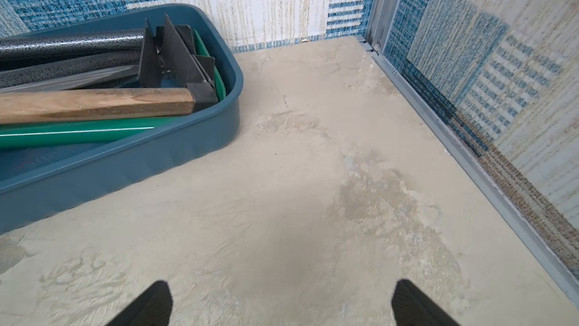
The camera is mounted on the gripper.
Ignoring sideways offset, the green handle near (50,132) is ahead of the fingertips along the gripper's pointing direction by 6.0 inches.
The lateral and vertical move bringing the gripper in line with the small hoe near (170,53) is 6.0 inches left and 2.4 inches up.
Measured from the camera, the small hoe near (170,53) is 13.0 inches away.
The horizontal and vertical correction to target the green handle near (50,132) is 8.7 inches left and 0.2 inches up.
